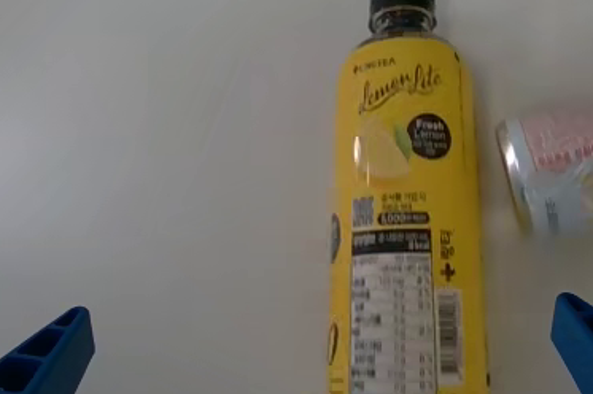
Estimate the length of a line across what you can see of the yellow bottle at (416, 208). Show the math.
Real size: about 5.7 cm
Edges: (336, 208), (477, 208)
Apparent size = 477 - 336 = 141 px
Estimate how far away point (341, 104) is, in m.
0.27
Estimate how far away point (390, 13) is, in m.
0.29
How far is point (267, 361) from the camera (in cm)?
29.8
